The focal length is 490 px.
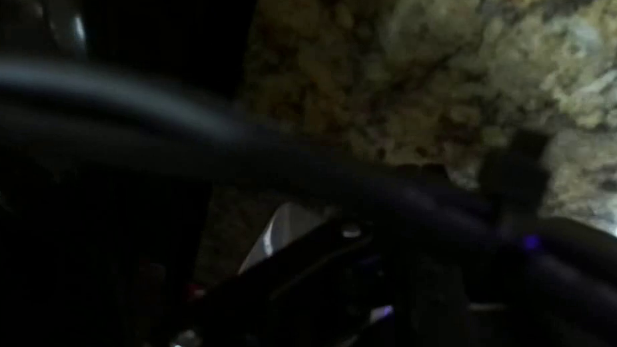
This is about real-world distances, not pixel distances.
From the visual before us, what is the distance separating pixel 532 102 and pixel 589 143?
0.077 ft

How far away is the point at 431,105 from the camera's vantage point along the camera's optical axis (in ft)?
0.55

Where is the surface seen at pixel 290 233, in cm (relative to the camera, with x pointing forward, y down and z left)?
(19.3, 2.3, 0.7)

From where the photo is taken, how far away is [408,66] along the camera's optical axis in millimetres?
158

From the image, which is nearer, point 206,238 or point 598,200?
point 598,200

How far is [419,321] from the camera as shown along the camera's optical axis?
8.2 centimetres

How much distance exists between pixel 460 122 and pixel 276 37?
7.2cm

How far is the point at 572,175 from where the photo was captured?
0.16m

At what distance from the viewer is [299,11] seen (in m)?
0.16

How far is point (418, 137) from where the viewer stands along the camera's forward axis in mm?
179

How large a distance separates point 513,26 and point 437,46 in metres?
0.02

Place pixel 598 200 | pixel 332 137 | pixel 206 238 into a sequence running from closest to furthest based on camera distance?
pixel 598 200, pixel 332 137, pixel 206 238

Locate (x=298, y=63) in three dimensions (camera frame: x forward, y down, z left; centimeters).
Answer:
(17.8, -4.0, 0.3)

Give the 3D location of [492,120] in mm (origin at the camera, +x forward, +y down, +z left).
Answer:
(160, -18, -61)

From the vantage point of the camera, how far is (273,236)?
0.631ft

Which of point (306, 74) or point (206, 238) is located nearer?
point (306, 74)

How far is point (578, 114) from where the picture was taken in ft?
0.48

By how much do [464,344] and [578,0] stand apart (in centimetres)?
9.6

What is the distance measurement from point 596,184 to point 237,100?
5.52 inches

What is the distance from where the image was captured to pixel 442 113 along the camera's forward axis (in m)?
0.17

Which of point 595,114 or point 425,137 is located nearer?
point 595,114

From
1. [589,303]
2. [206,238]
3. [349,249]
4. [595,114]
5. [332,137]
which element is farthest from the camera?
[206,238]

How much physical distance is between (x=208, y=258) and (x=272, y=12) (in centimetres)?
22.5
